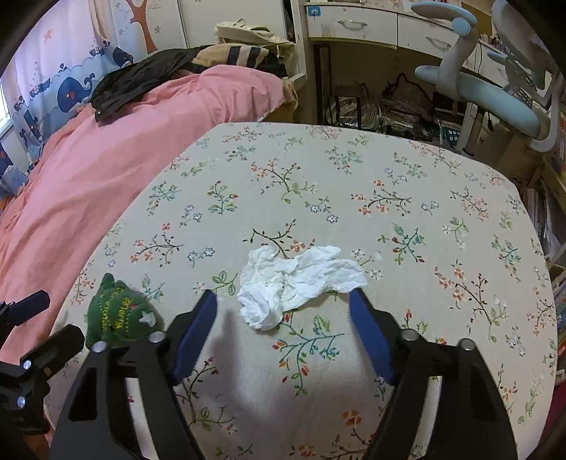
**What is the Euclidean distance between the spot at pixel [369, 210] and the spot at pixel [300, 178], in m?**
It comes to 0.077 m.

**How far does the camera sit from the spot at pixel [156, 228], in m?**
0.189 m, roughly.

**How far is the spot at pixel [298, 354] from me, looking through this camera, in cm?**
Maybe 11.4 cm.

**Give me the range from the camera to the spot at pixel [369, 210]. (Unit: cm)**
Estimated at 17.8 cm.

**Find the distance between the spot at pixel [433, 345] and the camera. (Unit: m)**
It's about 0.063 m away.

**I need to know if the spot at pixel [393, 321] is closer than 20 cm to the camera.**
yes

